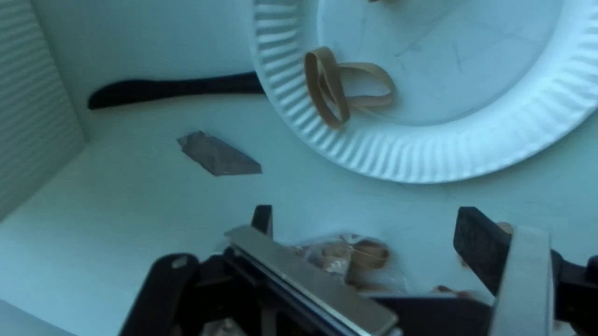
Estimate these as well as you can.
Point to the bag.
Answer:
(345, 256)
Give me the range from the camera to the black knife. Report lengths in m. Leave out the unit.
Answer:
0.263
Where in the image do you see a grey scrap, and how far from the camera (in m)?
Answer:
(219, 154), 0.297 metres
